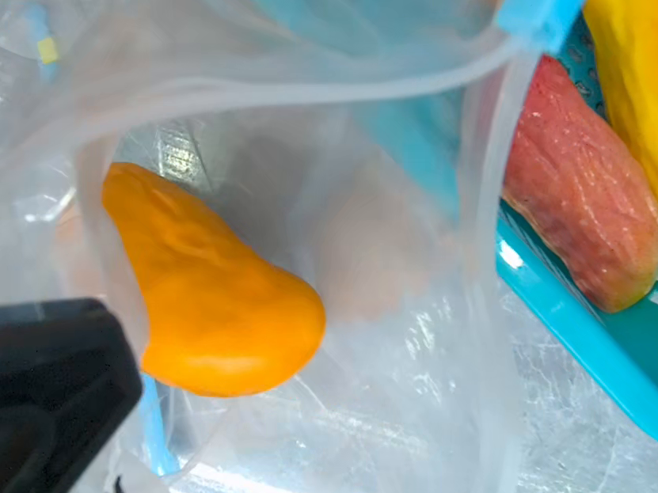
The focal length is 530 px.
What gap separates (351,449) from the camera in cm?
29.1

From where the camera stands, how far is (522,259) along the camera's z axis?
7.00 inches

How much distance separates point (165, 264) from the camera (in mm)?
200

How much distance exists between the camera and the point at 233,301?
198 mm

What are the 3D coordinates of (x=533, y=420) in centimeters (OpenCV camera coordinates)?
(10.7, 8.4, 28.0)

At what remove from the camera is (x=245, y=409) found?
0.297 metres

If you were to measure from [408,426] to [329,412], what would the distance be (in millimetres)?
43

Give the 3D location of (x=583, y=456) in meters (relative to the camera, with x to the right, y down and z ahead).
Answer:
(0.132, 0.101, 0.277)

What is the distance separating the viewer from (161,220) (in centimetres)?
21.0

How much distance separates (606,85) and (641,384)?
0.135 m

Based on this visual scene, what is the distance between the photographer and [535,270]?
0.177 meters

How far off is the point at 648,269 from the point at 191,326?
0.627 ft

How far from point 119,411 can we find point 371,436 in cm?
23.0

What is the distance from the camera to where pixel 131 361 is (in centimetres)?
7.8

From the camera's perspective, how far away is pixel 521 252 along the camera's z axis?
0.584 ft

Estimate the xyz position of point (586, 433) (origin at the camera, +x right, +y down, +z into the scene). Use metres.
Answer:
(0.133, 0.090, 0.277)

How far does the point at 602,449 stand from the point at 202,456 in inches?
8.38
